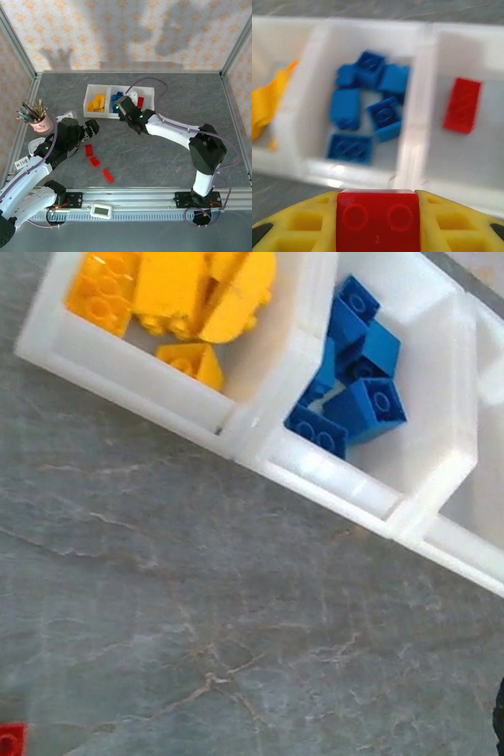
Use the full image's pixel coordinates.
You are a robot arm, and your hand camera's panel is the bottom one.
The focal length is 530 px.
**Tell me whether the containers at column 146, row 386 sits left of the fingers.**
Yes.

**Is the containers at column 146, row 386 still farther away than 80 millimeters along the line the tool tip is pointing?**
Yes.

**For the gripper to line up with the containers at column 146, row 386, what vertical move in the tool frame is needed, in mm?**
13 millimeters up.

